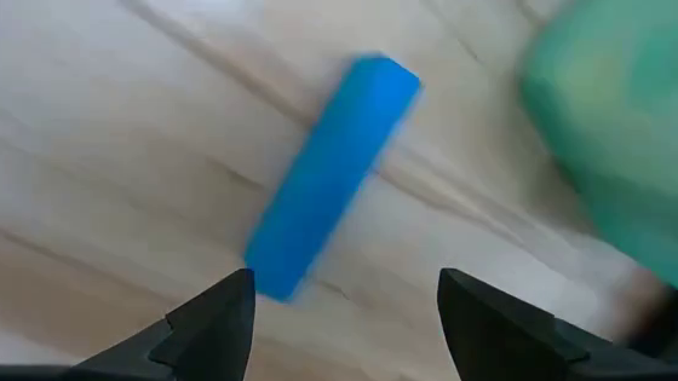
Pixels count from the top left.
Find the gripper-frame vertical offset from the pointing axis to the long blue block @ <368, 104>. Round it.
up: 5 cm

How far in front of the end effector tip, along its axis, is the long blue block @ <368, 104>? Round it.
3 cm

